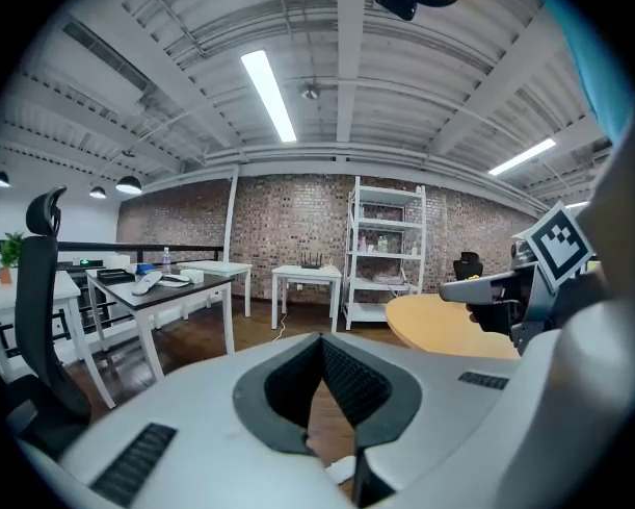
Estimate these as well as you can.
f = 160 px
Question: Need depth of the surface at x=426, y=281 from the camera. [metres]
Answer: 2.451 m

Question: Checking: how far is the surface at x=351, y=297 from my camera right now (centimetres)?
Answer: 189.8 cm

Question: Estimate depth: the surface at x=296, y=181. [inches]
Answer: 101.6 in

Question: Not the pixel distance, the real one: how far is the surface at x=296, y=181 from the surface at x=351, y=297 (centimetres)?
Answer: 208.9 cm

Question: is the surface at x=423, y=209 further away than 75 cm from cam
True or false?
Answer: True

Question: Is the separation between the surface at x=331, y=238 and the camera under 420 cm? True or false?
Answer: True

